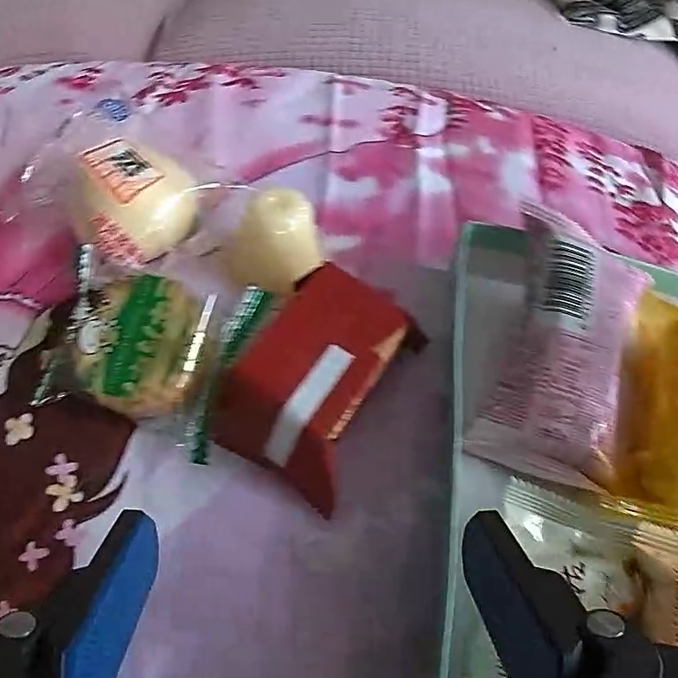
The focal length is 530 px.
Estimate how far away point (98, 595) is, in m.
0.081
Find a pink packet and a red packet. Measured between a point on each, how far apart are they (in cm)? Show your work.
Pink packet: pixel (546, 421), depth: about 16.3 cm
Red packet: pixel (287, 398), depth: about 16.9 cm
Offset in the image plane: about 8.6 cm
Depth offset = 16.9 - 16.3 = 0.6 cm
Straight-line distance = sqrt(offset in the image plane^2 + depth offset^2) = sqrt(8.6^2 + 0.6^2) = 8.6 cm
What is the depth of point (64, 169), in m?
0.191
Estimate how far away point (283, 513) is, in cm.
17.4
